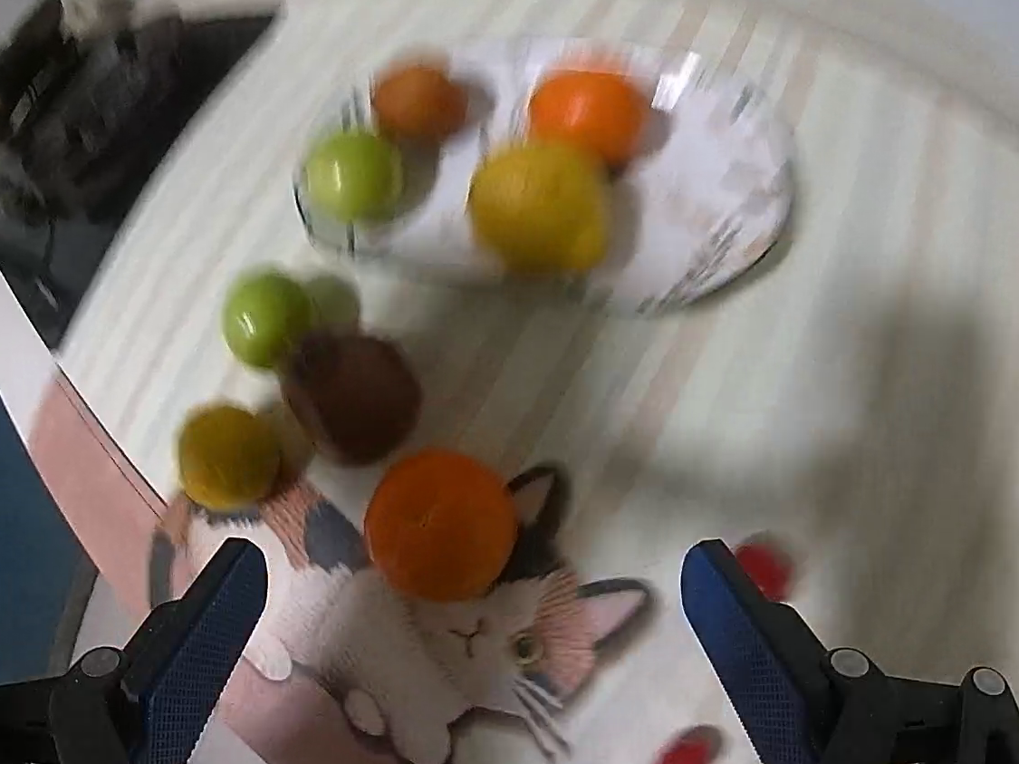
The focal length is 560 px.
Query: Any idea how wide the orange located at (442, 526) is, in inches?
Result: It's about 2.3 inches across.
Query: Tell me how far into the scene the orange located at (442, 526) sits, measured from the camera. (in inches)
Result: I'd estimate 8.0 inches.
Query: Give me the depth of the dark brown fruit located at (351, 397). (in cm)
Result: 22.2 centimeters from the camera.
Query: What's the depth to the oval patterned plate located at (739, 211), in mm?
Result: It's about 229 millimeters away.
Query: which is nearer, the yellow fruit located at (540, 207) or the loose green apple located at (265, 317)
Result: Should be the yellow fruit.
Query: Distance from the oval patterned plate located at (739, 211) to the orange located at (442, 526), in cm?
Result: They're about 19.1 centimeters apart.
